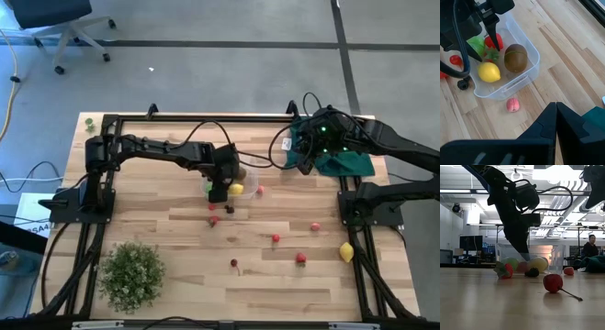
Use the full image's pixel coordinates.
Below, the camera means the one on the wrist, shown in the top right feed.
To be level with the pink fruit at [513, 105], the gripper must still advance 19.3 cm.
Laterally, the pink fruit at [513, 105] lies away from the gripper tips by 7.3 cm to the left.
